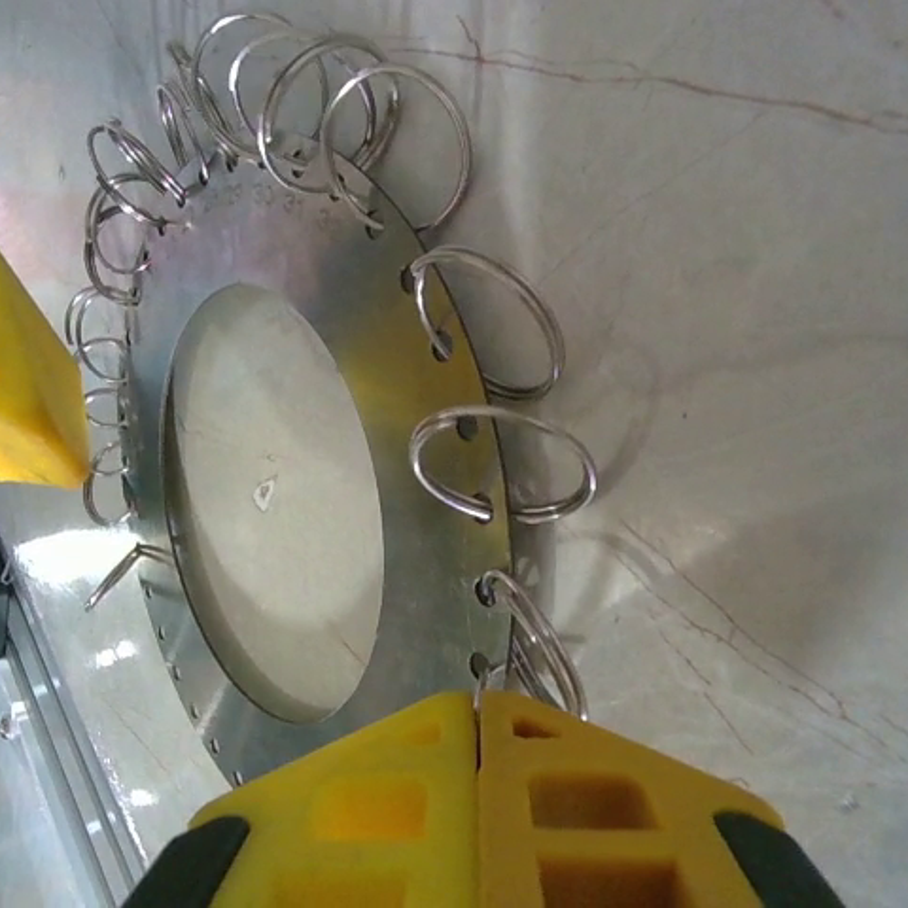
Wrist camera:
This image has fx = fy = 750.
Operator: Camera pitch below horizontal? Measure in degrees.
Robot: 43
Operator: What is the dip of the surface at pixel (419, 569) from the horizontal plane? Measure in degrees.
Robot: 3
